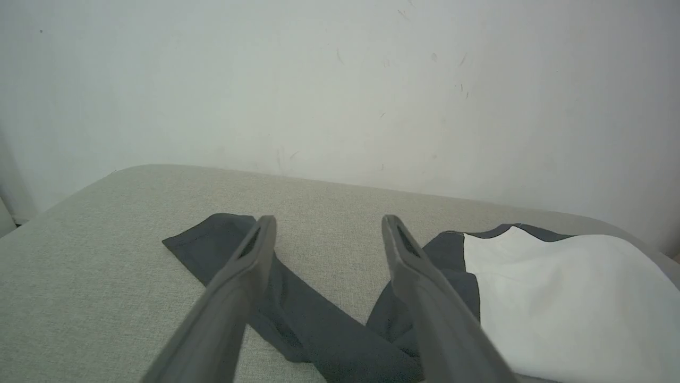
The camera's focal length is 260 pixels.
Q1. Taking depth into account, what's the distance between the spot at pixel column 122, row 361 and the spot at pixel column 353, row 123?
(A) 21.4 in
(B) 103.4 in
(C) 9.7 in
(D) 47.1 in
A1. A

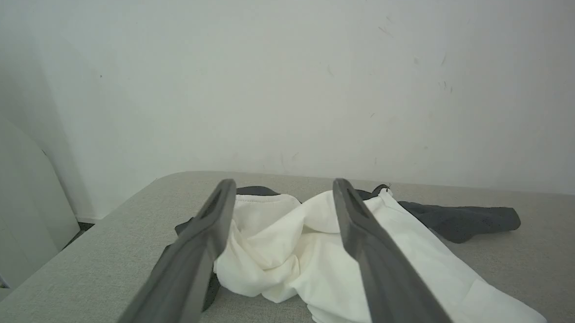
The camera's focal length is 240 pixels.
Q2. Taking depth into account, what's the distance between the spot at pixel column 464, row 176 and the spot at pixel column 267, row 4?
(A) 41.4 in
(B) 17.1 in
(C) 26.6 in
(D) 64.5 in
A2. C

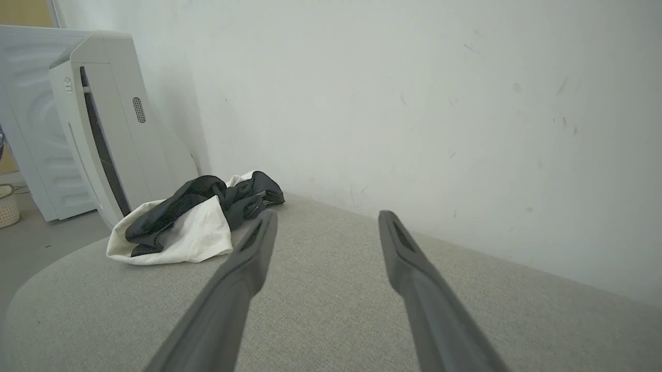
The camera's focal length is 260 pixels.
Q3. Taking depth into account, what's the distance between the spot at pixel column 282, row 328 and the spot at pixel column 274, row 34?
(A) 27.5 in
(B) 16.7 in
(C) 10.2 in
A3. A

